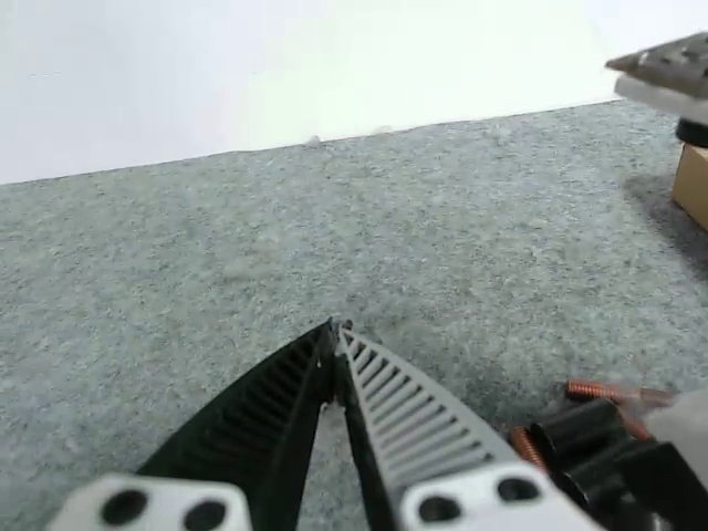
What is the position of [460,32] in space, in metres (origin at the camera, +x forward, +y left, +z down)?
(0.405, -0.087, -0.188)

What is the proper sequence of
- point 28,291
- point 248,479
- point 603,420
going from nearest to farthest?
point 248,479 → point 603,420 → point 28,291

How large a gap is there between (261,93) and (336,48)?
0.246 feet

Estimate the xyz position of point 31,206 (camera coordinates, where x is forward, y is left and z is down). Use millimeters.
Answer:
(439, 283, -52)

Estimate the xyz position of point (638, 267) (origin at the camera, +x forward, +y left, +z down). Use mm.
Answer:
(284, -162, 1)

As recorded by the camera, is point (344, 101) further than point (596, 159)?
Yes

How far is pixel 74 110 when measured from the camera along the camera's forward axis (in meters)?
0.43

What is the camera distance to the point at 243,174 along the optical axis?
0.43 metres

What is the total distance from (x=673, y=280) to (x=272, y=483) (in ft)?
0.89

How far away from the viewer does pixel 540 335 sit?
25.5 centimetres

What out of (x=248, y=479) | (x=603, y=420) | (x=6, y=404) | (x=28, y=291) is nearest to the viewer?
(x=248, y=479)

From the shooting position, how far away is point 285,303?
0.976ft

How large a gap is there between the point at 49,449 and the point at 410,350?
18.4 centimetres

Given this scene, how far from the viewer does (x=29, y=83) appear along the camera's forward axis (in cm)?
41.9

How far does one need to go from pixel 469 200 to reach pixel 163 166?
283 mm

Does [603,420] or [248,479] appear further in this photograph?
[603,420]

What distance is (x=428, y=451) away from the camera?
3.44 inches

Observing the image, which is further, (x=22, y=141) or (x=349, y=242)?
(x=22, y=141)

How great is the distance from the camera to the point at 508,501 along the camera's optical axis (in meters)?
0.07

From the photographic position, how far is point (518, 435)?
0.21 m

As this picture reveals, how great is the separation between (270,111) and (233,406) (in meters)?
0.38

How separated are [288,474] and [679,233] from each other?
30.2 cm

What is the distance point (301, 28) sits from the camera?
398 millimetres
